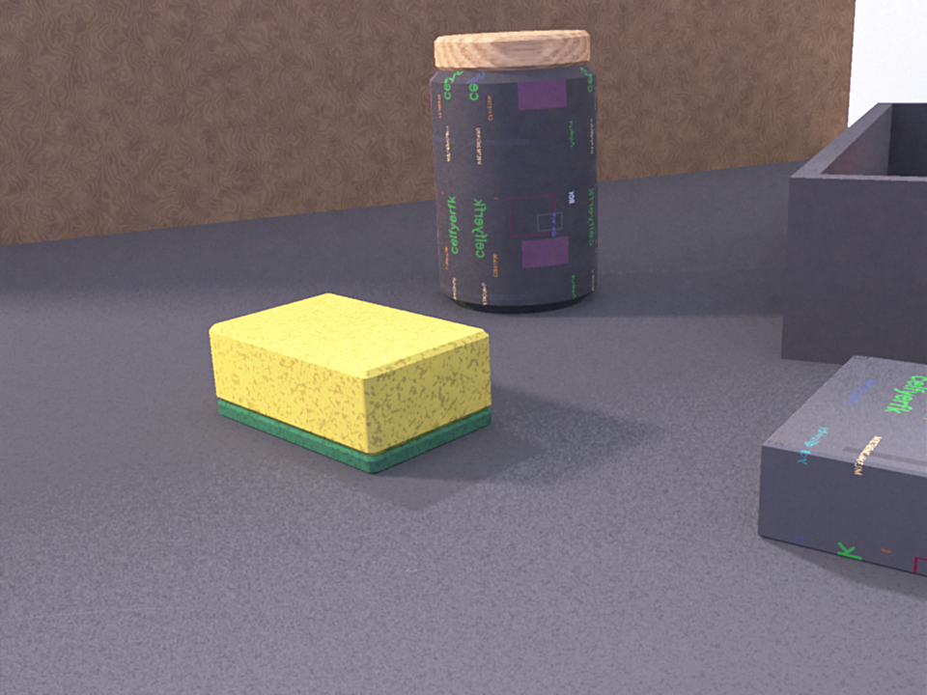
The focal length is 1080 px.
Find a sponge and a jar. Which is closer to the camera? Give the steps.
Sponge: pixel (353, 378), depth ≈ 34.6 cm
Jar: pixel (516, 170), depth ≈ 50.0 cm
Comparison: 34.6 < 50.0
Closer: sponge
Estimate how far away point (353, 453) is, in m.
0.36
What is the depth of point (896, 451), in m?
0.28
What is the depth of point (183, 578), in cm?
29.4
